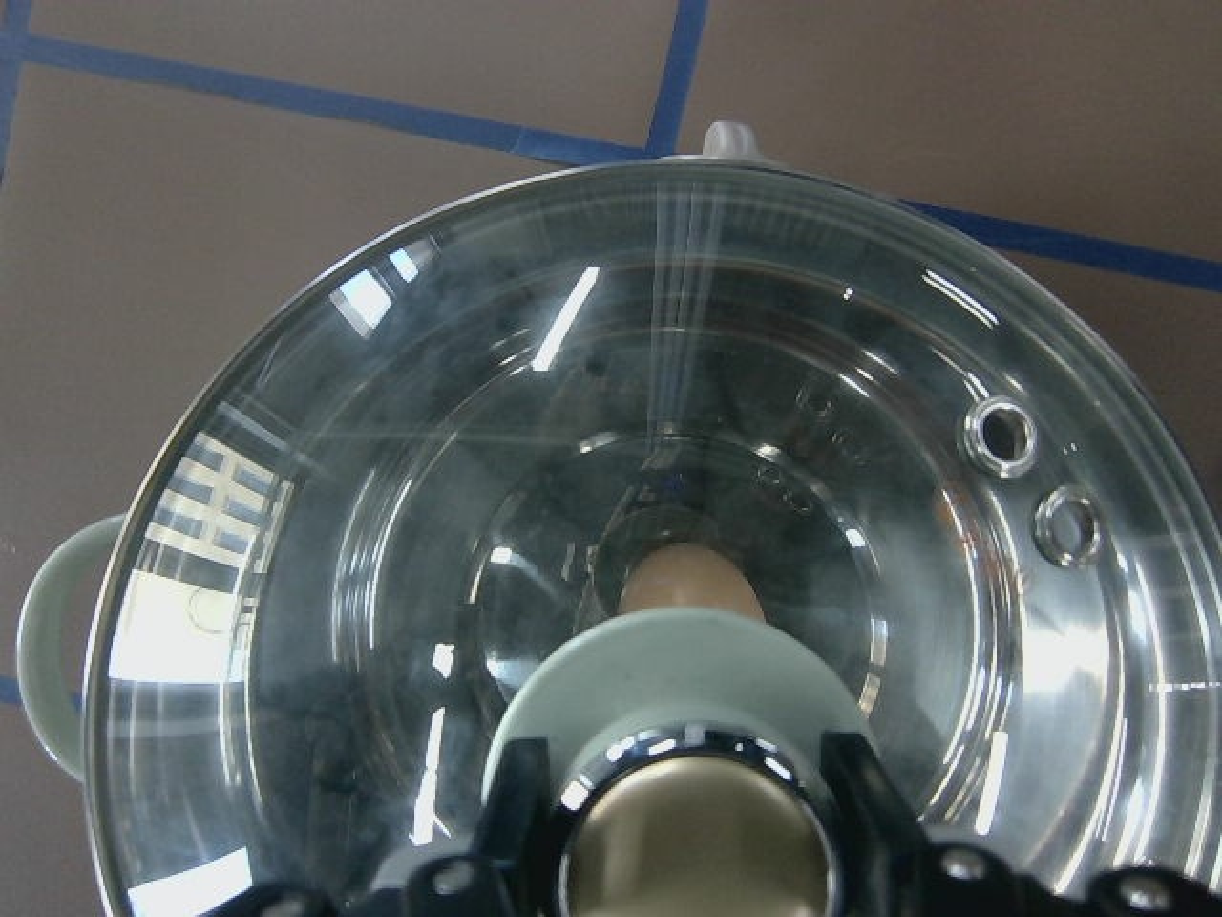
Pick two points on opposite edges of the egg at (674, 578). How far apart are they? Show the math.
True span ≈ 3.7 cm
Endpoints: (628, 577), (748, 582)
Span in the image = √((748 − 628)² + (582 − 577)²) = 120 px
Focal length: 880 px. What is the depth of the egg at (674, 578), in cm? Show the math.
Depth = focal length × true span / span in the image = 880 × 3.7 / 120 = 27.1 cm
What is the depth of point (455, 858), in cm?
11.4
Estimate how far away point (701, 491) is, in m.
0.28
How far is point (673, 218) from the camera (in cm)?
21.0
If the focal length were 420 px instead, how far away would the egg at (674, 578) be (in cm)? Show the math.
Depth = focal length × true span / span in the image = 420 × 3.7 / 120 = 12.9 cm
